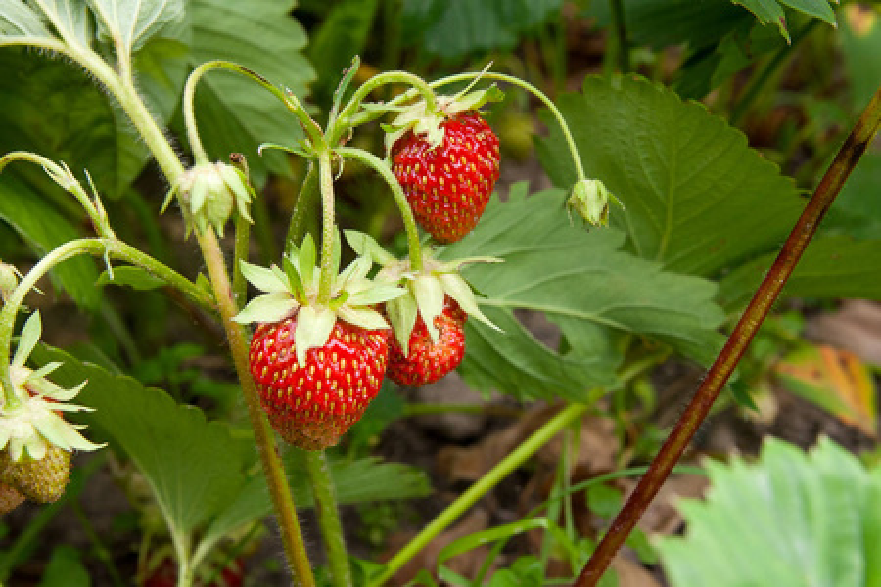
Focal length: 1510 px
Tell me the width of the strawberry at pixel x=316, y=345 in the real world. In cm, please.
Just about 2.1 cm.
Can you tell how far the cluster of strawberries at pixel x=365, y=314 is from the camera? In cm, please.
Approximately 24.0 cm.
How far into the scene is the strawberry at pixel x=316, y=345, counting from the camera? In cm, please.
That's 23.3 cm.
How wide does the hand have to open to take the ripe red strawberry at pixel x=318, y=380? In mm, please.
21 mm or so.
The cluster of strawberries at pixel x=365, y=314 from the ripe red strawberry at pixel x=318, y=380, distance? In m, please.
Approximately 0.013 m.
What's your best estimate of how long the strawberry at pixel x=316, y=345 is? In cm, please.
It's about 3.3 cm long.
